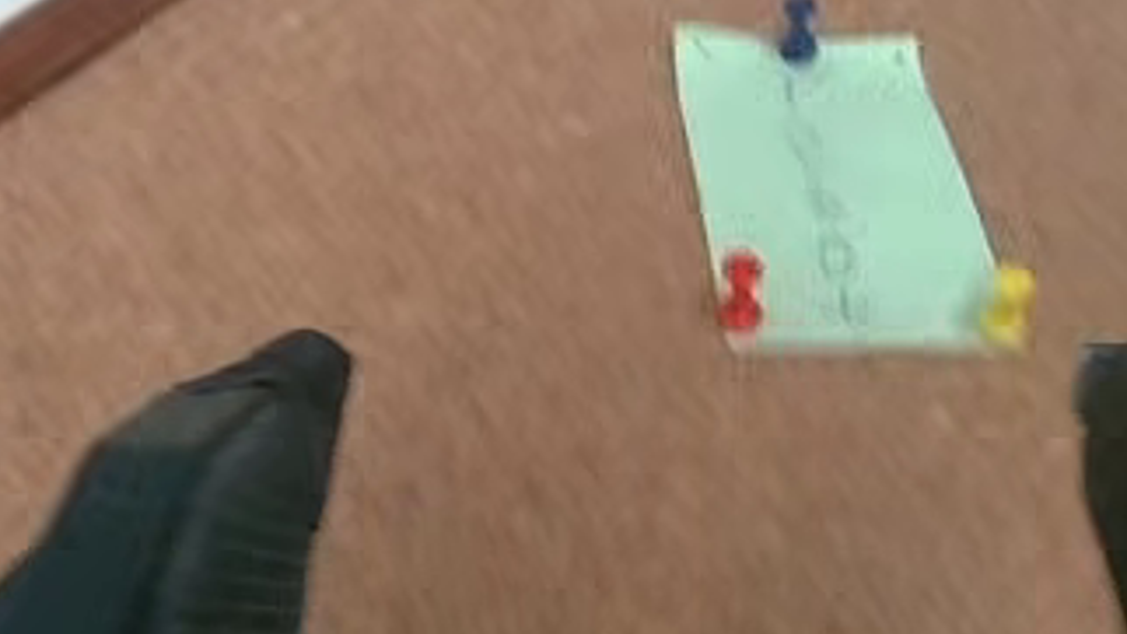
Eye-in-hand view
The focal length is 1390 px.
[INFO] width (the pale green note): 5 centimeters
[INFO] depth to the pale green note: 26 centimeters
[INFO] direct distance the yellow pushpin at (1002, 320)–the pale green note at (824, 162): 5 centimeters
